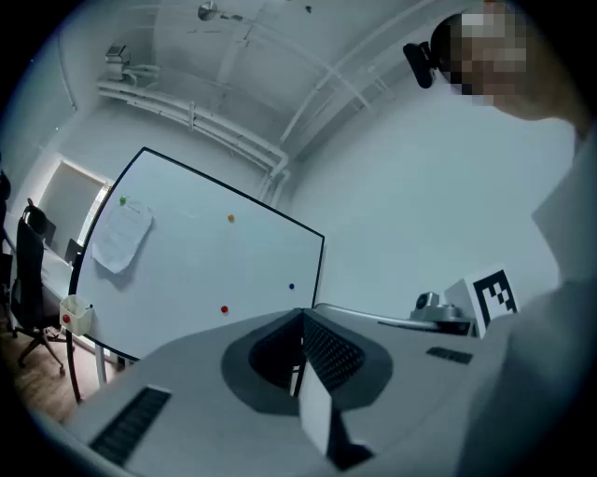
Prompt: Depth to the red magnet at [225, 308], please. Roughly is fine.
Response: 0.53 metres

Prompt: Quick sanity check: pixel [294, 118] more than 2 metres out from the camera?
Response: no

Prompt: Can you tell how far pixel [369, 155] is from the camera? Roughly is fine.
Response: 0.95 metres

